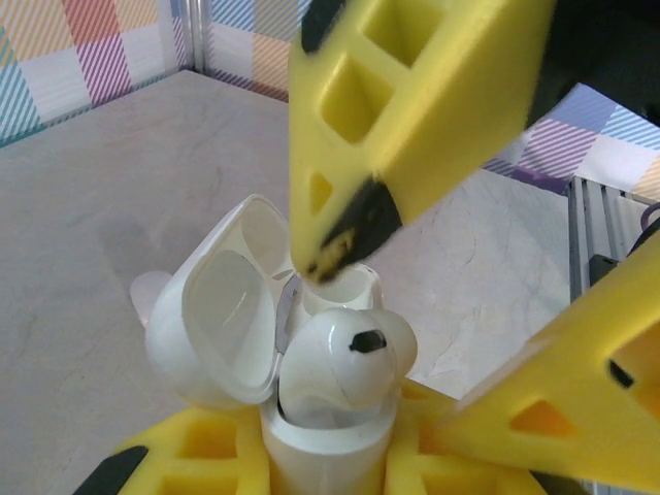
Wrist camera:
| nearer item, the open charging case at (210, 319) vs the point at (343, 284) | The open charging case at (210, 319) |
| nearer item, the point at (529, 293) vs the point at (266, 19) | The point at (529, 293) |
| nearer item, the point at (234, 43) vs the point at (107, 136) | The point at (107, 136) |
